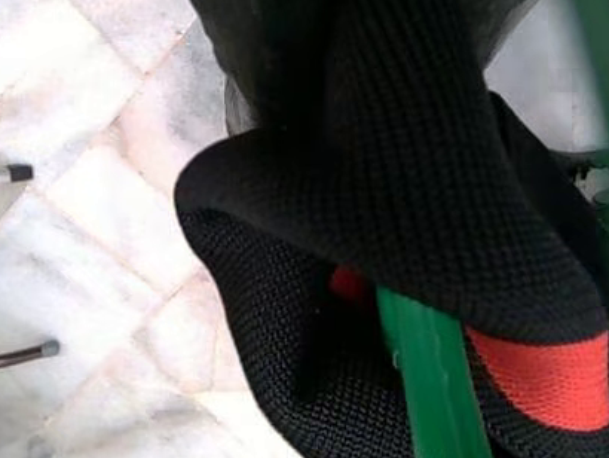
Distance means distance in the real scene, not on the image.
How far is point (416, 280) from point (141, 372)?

~101 cm

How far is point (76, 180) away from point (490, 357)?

Roughly 91 cm in a straight line.

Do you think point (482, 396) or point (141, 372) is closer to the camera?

Point (482, 396) is the nearer one.

